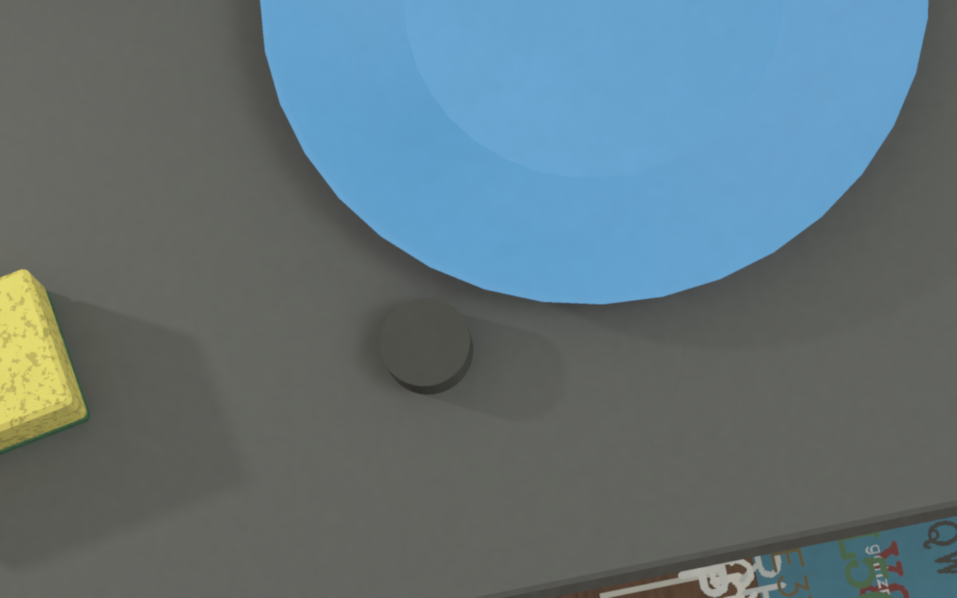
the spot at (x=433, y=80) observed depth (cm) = 102.4
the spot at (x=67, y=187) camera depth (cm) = 103.0
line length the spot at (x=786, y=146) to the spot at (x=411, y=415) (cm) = 17.7
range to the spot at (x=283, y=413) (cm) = 100.0
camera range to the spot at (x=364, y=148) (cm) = 100.8
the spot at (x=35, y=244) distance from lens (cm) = 102.6
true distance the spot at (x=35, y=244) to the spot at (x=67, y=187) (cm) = 2.6
